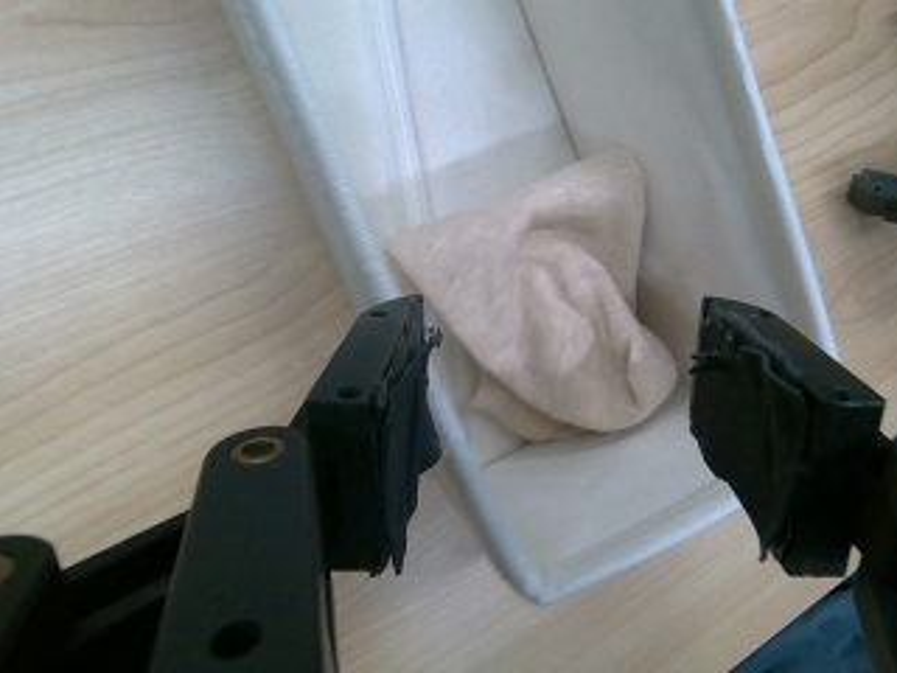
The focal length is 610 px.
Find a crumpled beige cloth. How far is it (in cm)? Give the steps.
Position in the image: (559, 301)
Endpoints: (509, 198), (605, 431)
Span in pixels = sqrt((605 - 509)^2 + (431 - 198)^2) = 252 px
Actual span ≈ 8.3 cm
Distance = focal length * actual span / span in pixels = 610 * 8.3 / 252 = 20.1 cm
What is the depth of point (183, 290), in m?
0.20
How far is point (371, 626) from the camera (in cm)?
23.0
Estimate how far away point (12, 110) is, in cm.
18.5
